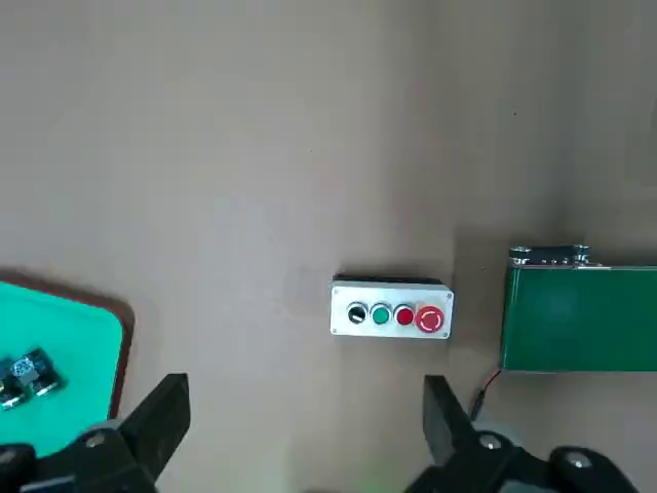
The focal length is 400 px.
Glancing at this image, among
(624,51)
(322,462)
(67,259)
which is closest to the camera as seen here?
(624,51)

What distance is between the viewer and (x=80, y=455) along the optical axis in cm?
9.1

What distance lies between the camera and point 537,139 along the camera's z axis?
0.576 m

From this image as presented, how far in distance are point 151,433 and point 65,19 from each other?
66.9cm

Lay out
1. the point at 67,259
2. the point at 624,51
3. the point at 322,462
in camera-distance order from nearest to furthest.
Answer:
the point at 624,51 < the point at 67,259 < the point at 322,462

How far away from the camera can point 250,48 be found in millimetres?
560

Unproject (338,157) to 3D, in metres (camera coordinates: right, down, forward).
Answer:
(0.012, -0.139, 0.586)

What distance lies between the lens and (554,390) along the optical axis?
647 millimetres

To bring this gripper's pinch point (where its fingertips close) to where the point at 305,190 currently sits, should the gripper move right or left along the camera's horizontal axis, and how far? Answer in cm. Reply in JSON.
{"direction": "left", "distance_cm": 2.9}

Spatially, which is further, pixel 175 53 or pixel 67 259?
pixel 67 259

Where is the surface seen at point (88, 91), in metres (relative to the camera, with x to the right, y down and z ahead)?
(-0.352, -0.234, 0.575)

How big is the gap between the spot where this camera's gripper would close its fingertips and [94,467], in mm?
83

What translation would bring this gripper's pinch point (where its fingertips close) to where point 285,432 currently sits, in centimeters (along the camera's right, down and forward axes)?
(-6.7, 25.5, 51.4)

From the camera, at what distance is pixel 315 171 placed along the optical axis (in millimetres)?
590

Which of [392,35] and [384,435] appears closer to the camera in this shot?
[392,35]

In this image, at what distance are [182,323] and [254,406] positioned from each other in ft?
0.599

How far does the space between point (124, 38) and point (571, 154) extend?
0.665m

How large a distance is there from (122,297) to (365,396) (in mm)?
425

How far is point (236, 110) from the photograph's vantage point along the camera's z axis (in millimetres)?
576

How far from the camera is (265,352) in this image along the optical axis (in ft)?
2.114

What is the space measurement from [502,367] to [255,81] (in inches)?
21.50

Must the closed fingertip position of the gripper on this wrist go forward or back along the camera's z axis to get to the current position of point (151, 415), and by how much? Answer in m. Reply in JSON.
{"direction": "back", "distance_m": 0.044}

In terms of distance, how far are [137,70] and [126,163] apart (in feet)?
0.441

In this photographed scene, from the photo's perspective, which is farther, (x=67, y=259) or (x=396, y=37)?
(x=67, y=259)

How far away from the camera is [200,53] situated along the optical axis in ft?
1.846

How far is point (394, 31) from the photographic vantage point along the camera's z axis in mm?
552

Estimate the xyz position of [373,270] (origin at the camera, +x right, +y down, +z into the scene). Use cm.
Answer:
(6.6, 2.8, 61.6)
